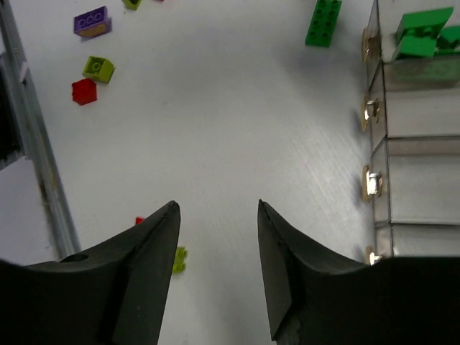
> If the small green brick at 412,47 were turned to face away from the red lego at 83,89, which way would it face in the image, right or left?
right
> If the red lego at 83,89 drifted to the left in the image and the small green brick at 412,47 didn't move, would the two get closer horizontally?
no
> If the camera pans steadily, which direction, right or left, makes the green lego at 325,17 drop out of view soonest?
left
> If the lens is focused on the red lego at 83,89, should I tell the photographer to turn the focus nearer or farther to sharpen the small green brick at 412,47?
nearer
